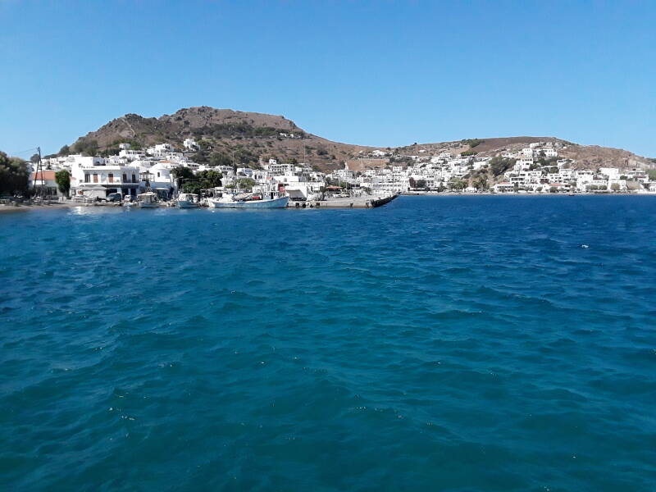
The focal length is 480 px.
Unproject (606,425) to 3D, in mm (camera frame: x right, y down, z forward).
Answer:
(4221, 2729, 7344)

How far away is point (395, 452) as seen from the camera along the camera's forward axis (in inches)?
262

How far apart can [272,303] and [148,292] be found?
15.0 feet

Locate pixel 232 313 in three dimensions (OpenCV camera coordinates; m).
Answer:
(-2.69, 1.91, 13.66)

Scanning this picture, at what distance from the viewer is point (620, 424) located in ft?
24.2

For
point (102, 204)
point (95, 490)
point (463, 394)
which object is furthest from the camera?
point (102, 204)

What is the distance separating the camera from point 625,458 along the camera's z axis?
6504 mm

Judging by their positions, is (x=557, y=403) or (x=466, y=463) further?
(x=557, y=403)

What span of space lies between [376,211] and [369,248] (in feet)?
151

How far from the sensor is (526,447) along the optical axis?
22.0 ft

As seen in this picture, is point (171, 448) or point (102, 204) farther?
point (102, 204)

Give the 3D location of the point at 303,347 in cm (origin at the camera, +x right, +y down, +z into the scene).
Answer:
(-54, 227, 1088)

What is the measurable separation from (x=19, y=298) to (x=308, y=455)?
514 inches

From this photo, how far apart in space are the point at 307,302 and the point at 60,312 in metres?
7.06

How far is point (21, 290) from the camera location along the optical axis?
16.6 meters

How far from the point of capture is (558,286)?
17.3m

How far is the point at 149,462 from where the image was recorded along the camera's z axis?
6316mm

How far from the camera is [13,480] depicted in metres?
5.94

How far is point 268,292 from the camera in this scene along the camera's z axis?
16578 mm

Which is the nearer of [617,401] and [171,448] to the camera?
[171,448]

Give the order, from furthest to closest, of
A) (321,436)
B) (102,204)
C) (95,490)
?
(102,204) > (321,436) > (95,490)

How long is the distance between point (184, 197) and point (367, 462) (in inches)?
3003

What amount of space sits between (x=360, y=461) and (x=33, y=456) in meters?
4.36
